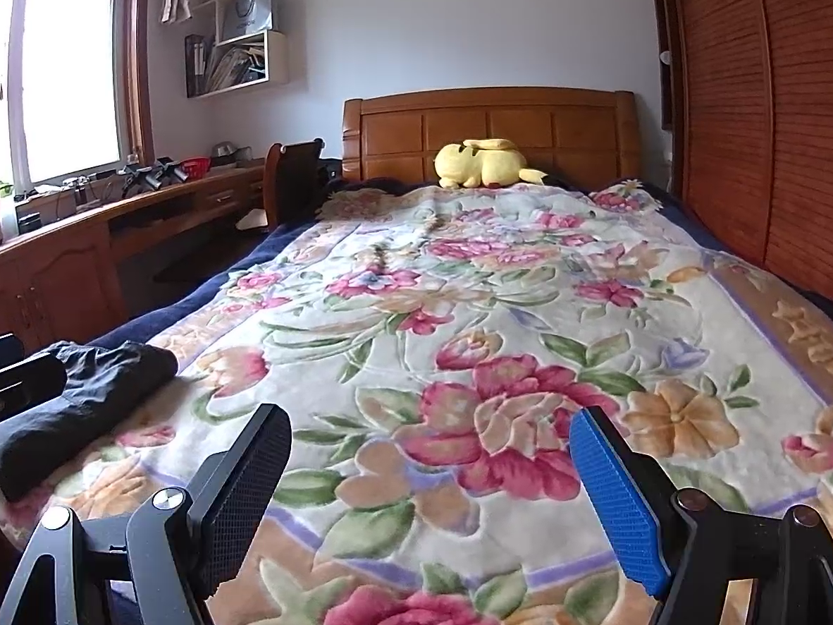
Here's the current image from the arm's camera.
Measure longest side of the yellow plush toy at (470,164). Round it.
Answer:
36 cm
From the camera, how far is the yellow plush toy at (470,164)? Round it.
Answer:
171 cm
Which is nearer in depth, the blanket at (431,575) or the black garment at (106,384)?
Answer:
the blanket
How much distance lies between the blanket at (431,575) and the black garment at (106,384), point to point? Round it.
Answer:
58 cm
